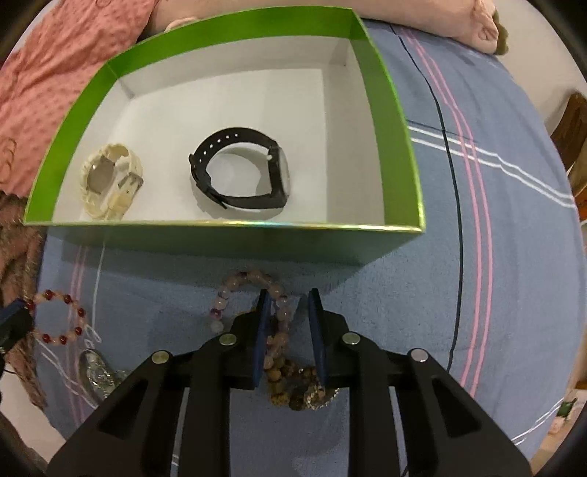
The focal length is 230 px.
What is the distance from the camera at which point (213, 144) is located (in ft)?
0.481

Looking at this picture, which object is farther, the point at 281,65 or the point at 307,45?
the point at 281,65

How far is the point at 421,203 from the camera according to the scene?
6.5cm

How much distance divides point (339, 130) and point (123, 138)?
22.3cm

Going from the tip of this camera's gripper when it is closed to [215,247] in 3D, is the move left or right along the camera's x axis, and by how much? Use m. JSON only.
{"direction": "left", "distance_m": 0.038}

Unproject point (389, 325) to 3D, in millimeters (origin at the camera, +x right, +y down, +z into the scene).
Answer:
(62, 53, 124)

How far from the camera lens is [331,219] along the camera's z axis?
0.141 m

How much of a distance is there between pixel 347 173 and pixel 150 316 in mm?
173

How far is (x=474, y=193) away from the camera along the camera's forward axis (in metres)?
0.140

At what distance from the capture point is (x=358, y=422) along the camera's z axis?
4.2 cm

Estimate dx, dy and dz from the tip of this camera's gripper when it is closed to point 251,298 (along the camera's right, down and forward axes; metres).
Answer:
(-0.025, -0.001, 0.005)

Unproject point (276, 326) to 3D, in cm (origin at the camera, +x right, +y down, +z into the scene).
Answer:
(-0.8, 5.1, 12.7)

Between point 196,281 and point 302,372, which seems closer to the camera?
point 302,372

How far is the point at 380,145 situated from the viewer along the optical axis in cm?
10.3

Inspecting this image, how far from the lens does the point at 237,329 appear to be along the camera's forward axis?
85 mm

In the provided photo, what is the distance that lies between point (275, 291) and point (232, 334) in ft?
0.173

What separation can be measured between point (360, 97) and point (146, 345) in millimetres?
239

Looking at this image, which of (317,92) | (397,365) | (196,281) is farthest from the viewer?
(317,92)

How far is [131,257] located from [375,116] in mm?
196

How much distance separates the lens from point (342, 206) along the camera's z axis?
14.1 cm

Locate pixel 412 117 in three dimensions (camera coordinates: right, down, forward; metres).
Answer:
(0.110, -0.110, 0.160)

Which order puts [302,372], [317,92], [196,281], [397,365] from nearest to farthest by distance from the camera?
[397,365], [302,372], [196,281], [317,92]

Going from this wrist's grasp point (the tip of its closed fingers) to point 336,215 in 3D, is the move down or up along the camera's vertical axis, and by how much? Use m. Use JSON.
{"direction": "up", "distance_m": 0.052}

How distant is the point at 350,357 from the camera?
7.1 cm

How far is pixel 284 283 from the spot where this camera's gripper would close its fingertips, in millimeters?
13

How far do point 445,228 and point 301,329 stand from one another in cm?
12.3

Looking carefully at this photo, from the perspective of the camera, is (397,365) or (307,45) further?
(307,45)
